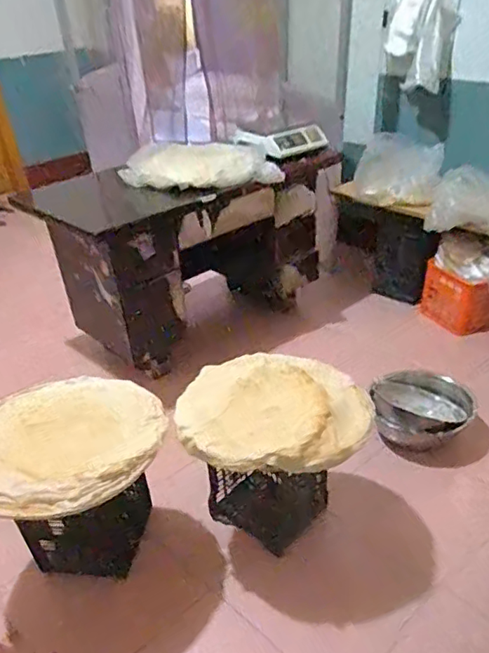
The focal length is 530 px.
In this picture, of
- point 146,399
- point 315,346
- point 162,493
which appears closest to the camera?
point 146,399

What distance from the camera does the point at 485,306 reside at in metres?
2.61

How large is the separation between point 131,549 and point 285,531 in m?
0.51

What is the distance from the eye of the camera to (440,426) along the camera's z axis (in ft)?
6.27

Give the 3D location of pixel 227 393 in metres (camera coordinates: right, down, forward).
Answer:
(-0.051, 0.212, 1.595)

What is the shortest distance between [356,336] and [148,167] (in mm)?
1288

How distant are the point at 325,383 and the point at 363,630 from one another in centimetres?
73.7

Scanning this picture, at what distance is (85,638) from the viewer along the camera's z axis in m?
1.41

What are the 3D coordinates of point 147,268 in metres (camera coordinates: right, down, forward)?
(-0.417, -0.217, 2.428)

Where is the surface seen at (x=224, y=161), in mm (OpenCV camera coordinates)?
(-79, -633, 2404)

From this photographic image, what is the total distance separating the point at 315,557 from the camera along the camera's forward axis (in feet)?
6.67

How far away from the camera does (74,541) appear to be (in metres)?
1.59

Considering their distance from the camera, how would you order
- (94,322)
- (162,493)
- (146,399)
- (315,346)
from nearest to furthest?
(146,399) < (162,493) < (94,322) < (315,346)

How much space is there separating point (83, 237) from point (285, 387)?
3.850 feet

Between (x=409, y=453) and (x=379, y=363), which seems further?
(x=379, y=363)

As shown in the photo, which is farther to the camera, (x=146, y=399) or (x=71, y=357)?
(x=71, y=357)

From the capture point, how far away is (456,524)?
6.059ft

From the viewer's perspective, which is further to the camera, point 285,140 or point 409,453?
point 285,140

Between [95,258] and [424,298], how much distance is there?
1599 mm

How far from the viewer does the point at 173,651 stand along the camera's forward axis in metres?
1.37

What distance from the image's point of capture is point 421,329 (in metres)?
2.78

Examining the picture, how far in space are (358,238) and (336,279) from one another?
0.24 metres

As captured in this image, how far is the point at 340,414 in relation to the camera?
1.43 metres
